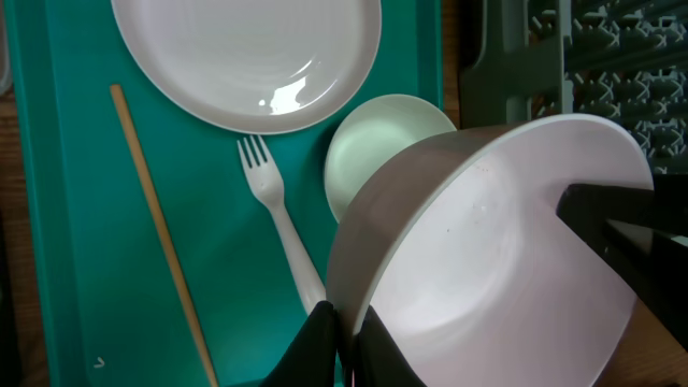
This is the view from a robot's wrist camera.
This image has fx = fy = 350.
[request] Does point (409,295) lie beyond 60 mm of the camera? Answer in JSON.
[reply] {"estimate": true}
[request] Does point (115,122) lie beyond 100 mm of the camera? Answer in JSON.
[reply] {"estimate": true}
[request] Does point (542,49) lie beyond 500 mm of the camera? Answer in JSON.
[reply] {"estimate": false}
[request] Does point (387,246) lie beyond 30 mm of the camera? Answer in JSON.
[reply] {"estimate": true}
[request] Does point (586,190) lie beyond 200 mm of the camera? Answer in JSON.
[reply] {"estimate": false}
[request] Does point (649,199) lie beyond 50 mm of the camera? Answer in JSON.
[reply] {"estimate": true}
